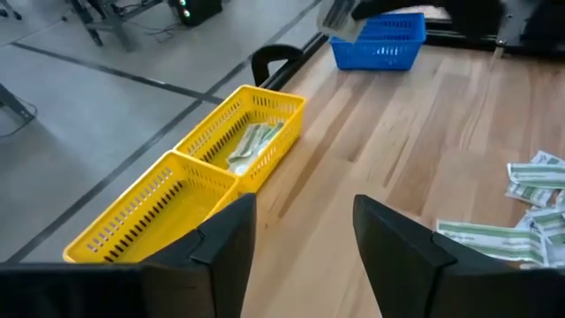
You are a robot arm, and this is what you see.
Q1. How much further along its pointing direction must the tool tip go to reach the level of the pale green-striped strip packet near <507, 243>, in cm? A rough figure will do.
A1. 13 cm

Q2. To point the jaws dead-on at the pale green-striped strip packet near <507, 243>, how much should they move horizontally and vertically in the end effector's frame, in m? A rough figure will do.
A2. Right by 0.20 m, then down by 0.11 m

